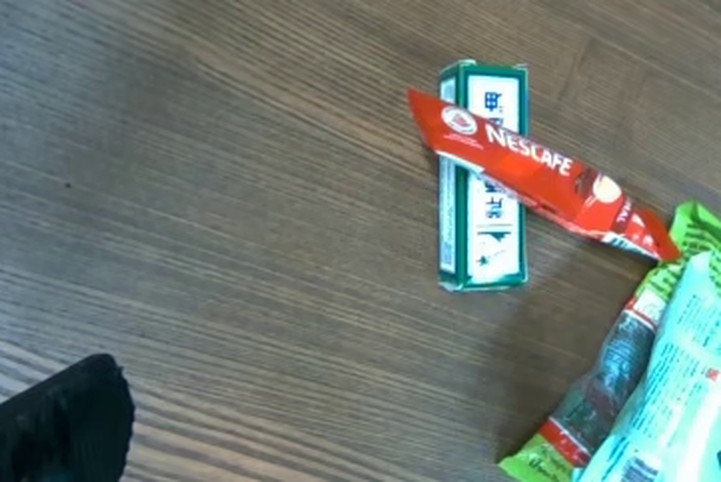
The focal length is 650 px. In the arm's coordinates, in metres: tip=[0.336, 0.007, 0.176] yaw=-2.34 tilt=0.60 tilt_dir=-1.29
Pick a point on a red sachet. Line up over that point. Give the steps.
Red sachet: pixel (536, 173)
Where the gripper would land: (306, 262)
Gap right in the picture ≈ 0.092 m
Gap up in the picture ≈ 0.039 m
Picture right, in the arm's axes = (cos(yaw), sin(yaw)) = (cos(-2.34), sin(-2.34)) = (-0.696, -0.718)
Picture up, in the arm's axes = (-sin(yaw), cos(yaw)) = (0.718, -0.696)
Move = gap right * picture right + gap up * picture up = 0.092 * (-0.696, -0.718) + 0.039 * (0.718, -0.696) = (-0.036, -0.093) m
Goal = tip + move = (0.336, 0.007) + (-0.036, -0.093) = (0.300, -0.086) m
Distance to move = sqrt((-0.036)^2 + (-0.093)^2) = 0.100 m
Lined up to begin with (within 0.02 m)? 0.100 >= 0.02, so no
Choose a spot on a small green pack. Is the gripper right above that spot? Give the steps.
Small green pack: pixel (484, 233)
Where the gripper would land: (306, 262)
Gap right in the picture ≈ 0.069 m
Gap up in the picture ≈ 0.014 m
Picture right, in the arm's axes = (cos(yaw), sin(yaw)) = (cos(-2.34), sin(-2.34)) = (-0.696, -0.718)
Picture up, in the arm's axes = (-sin(yaw), cos(yaw)) = (0.718, -0.696)
Move = gap right * picture right + gap up * picture up = 0.069 * (-0.696, -0.718) + 0.014 * (0.718, -0.696) = (-0.038, -0.059) m
Goal = tip + move = (0.336, 0.007) + (-0.038, -0.059) = (0.298, -0.052) m
Distance to move = sqrt((-0.038)^2 + (-0.059)^2) = 0.070 m
Lined up (within 0.02 m)? 0.070 >= 0.02, so no
